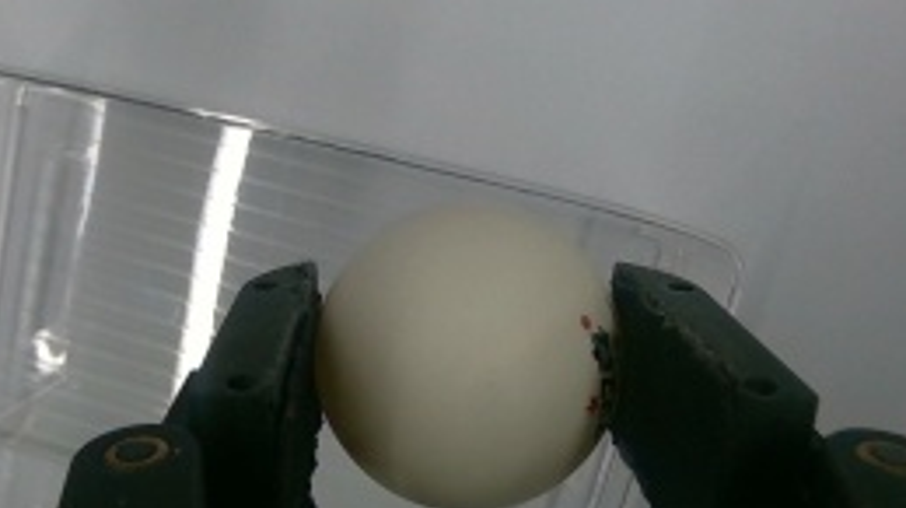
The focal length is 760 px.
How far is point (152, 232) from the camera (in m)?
0.30
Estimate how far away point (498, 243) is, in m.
0.08
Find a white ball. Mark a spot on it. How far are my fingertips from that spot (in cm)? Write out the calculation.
Where the fingertips would meet: pixel (463, 327), depth: about 11.4 cm
White ball: pixel (466, 320), depth: about 7.8 cm
Forward = object depth - fingertip depth = 7.8 - 11.4 = -3.6 cm
Right of the fingertips: about -0.3 cm
Down from the fingertips: about -0.3 cm
Distance = sqrt(forward^2 + right^2 + down^2) = sqrt((-3.6)^2 + (-0.3)^2 + (-0.3)^2) = 3.6 cm
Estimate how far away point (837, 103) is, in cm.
25.6
